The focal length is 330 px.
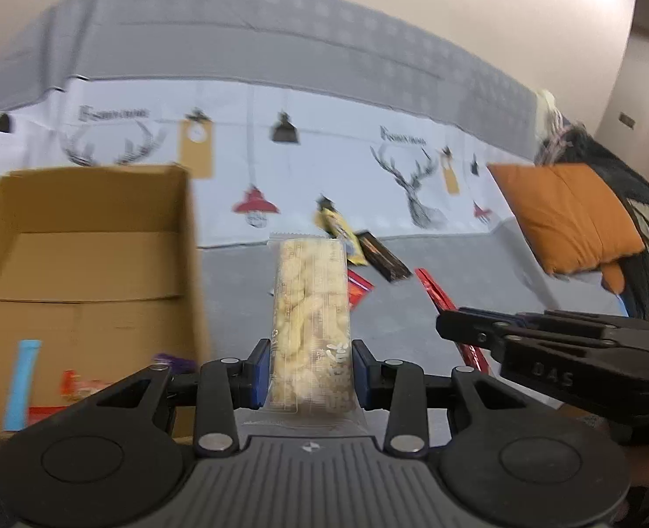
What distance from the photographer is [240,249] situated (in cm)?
48.3

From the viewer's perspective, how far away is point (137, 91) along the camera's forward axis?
436 millimetres

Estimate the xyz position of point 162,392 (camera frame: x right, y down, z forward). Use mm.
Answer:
(-43, 34, 75)

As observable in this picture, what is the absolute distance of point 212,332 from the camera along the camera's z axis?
0.360 metres

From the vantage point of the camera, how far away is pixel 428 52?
0.689 meters

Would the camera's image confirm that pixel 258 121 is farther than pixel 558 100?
No

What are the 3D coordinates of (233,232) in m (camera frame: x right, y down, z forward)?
(-0.143, -0.049, 0.499)

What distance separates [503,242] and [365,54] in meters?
0.558

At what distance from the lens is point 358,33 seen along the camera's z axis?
60.5 cm

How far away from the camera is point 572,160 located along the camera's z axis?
3.251ft

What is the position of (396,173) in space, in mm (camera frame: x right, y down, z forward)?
(160, -201, 696)

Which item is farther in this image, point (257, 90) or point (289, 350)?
point (257, 90)

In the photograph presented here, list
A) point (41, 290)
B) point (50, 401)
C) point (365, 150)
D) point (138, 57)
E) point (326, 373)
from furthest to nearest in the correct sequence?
point (365, 150) > point (138, 57) > point (41, 290) > point (50, 401) > point (326, 373)

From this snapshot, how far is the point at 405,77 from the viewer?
2.247 ft

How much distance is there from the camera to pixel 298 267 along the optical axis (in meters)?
0.169

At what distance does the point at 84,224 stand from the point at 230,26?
45.2 cm

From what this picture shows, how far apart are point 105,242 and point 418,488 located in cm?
44.8

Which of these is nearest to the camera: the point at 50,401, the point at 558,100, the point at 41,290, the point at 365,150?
the point at 50,401

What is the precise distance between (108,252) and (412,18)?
94.9 cm

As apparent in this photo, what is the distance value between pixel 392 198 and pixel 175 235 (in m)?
0.446

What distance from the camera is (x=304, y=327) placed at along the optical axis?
5.88 inches

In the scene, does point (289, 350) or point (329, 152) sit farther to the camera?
point (329, 152)

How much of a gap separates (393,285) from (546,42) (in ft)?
4.368
